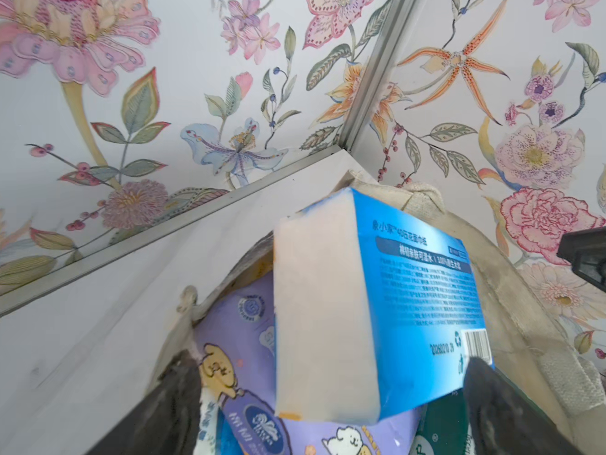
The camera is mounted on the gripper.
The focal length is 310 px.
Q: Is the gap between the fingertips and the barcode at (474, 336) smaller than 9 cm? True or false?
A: False
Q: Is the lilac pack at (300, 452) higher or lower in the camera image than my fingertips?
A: Lower
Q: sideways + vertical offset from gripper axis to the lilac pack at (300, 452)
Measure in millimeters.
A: Left by 17 mm; down by 82 mm
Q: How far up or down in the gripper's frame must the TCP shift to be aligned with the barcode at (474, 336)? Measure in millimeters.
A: Down by 58 mm
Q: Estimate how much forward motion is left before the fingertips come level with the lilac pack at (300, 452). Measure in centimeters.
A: 2.1 cm
